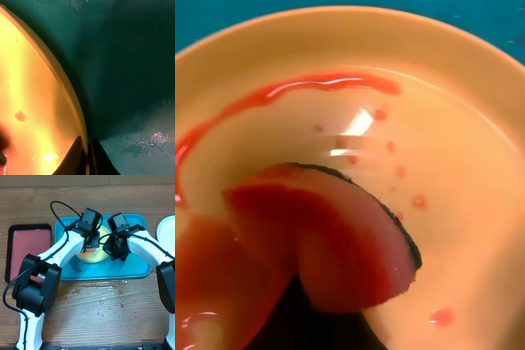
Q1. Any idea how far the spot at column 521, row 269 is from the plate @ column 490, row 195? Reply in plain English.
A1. approx 3 centimetres

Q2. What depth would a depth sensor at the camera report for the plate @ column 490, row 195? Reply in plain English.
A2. Maybe 12 centimetres.

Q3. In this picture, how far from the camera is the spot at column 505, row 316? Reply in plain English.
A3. That's 13 centimetres.

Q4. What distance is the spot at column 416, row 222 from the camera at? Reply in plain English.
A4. Close to 12 centimetres.

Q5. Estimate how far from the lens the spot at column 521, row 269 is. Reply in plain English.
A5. Somewhere near 13 centimetres.

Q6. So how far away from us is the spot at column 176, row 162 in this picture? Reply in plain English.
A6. 10 centimetres.

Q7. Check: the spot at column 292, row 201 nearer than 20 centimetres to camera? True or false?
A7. True

